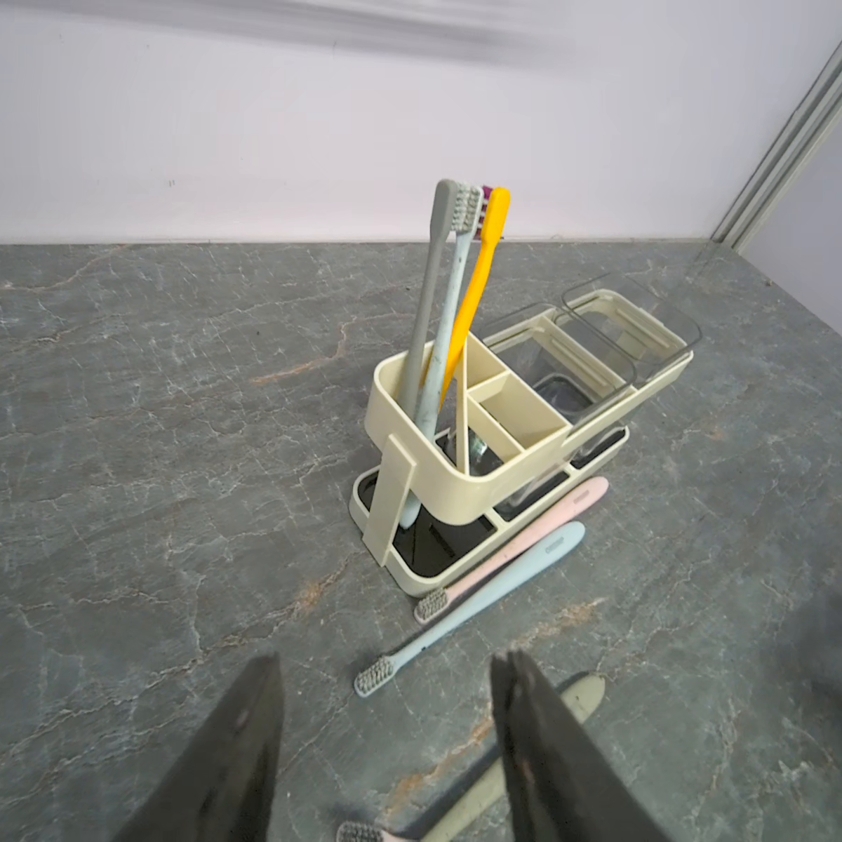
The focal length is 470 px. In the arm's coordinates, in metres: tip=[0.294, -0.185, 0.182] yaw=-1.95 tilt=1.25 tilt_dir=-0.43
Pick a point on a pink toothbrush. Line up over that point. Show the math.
Pink toothbrush: pixel (541, 526)
Spot straight below the gripper: (316, 811)
Gap right in the image ≈ 0.137 m
Gap up in the image ≈ 0.145 m
Image right, in the arm's axes = (cos(yaw), sin(yaw)) = (cos(-1.95), sin(-1.95)) = (-0.370, -0.929)
Image up, in the arm's axes = (-sin(yaw), cos(yaw)) = (0.929, -0.370)
Move = gap right × image right + gap up × image up = 0.137 × (-0.370, -0.929) + 0.145 × (0.929, -0.370) = (0.084, -0.181) m
Target = tip + move = (0.294, -0.185) + (0.084, -0.181) = (0.378, -0.366) m
Length of the move = √(0.084² + (-0.181)²) = 0.200 m
Lined up to begin with (within 0.02 m)? 0.200 ≥ 0.02, so no
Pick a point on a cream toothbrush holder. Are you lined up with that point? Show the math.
Cream toothbrush holder: pixel (501, 439)
Spot straight below the gripper: (316, 811)
Gap right in the image ≈ 0.068 m
Gap up in the image ≈ 0.119 m
Image right, in the arm's axes = (cos(yaw), sin(yaw)) = (cos(-1.95), sin(-1.95)) = (-0.370, -0.929)
Image up, in the arm's axes = (-sin(yaw), cos(yaw)) = (0.929, -0.370)
Move = gap right × image right + gap up × image up = 0.068 × (-0.370, -0.929) + 0.119 × (0.929, -0.370) = (0.085, -0.107) m
Target = tip + move = (0.294, -0.185) + (0.085, -0.107) = (0.379, -0.292) m
Length of the move = √(0.085² + (-0.107)²) = 0.137 m
Lined up (within 0.02 m)? 0.137 ≥ 0.02, so no
